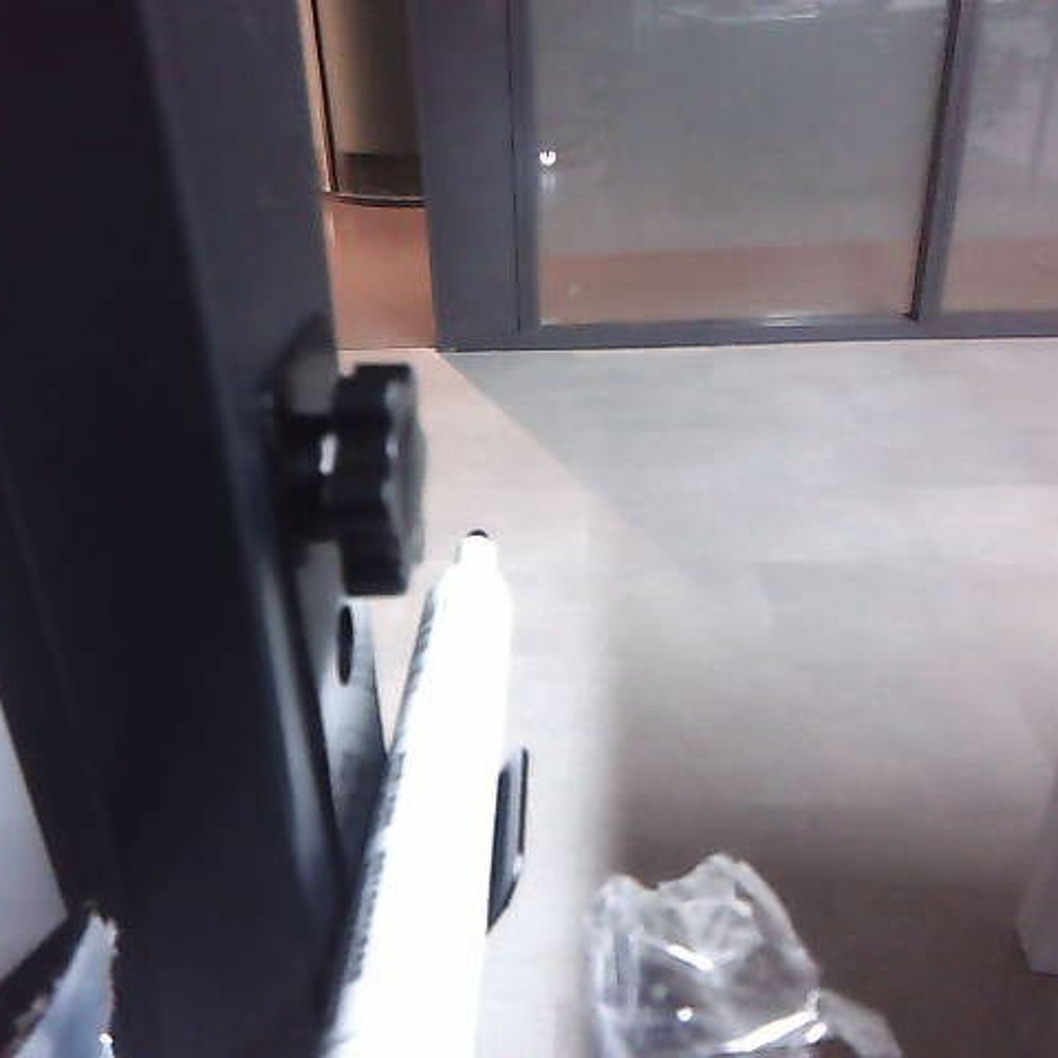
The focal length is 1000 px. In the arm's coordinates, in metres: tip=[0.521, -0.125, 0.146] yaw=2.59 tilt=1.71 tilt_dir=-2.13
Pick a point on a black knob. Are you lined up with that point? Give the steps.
Black knob: at (371, 505)
Where the gripper would land, going straight down: (360, 986)
Error right in the picture ≈ 0.004 m
Error up in the picture ≈ 0.011 m
Picture right, in the arm's axes = (cos(yaw), sin(yaw)) = (cos(2.59), sin(2.59)) = (-0.852, 0.524)
Picture up, in the arm's axes = (-sin(yaw), cos(yaw)) = (-0.524, -0.852)
Move = error right × picture right + error up × picture up = 0.004 × (-0.852, 0.524) + 0.011 × (-0.524, -0.852) = (-0.009, -0.007) m
Target = tip + move = (0.521, -0.125) + (-0.009, -0.007) = (0.512, -0.132) m
Length of the move = √((-0.009)² + (-0.007)²) = 0.011 m
Lined up (within 0.02 m)? 0.011 < 0.02, so yes
